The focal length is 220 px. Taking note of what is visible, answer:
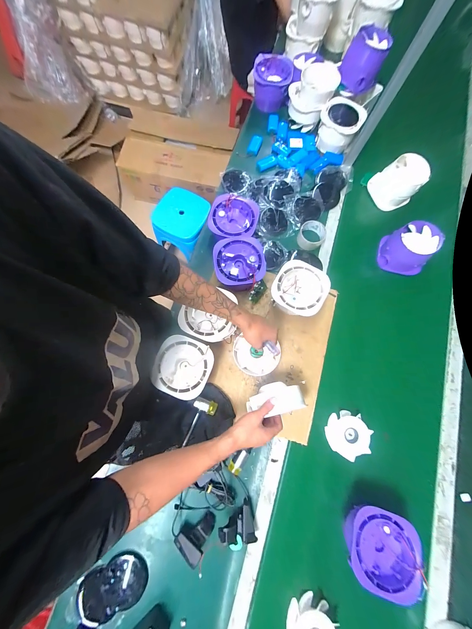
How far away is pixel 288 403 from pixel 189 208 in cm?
103.0

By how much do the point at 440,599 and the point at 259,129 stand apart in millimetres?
1463

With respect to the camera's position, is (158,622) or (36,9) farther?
(36,9)

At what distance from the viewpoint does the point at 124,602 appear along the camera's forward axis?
50.9 cm

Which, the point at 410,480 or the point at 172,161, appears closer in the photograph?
the point at 410,480

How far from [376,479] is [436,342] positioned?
458 millimetres

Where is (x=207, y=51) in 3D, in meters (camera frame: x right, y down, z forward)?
(-0.224, -2.096, 1.713)

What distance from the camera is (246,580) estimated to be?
522 mm

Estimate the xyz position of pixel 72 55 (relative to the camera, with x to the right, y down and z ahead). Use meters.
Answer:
(-1.117, -1.774, 1.476)

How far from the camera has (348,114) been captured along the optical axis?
2.566ft

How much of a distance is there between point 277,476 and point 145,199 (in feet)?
5.692

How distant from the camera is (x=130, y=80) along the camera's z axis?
5.091ft

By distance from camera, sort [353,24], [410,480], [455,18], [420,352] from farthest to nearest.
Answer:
[455,18] → [353,24] → [420,352] → [410,480]

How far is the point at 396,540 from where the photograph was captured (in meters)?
0.474

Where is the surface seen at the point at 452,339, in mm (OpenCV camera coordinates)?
(674, 79, 671)

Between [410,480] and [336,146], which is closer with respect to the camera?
[410,480]

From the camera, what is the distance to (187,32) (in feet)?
5.300

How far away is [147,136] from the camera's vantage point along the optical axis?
1378 millimetres

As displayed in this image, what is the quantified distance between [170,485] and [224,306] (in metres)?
0.312

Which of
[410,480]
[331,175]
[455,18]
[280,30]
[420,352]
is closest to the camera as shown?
[410,480]

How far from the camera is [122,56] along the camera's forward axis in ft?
4.675

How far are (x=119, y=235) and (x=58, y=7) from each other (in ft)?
7.259

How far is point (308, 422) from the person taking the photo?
58.4cm
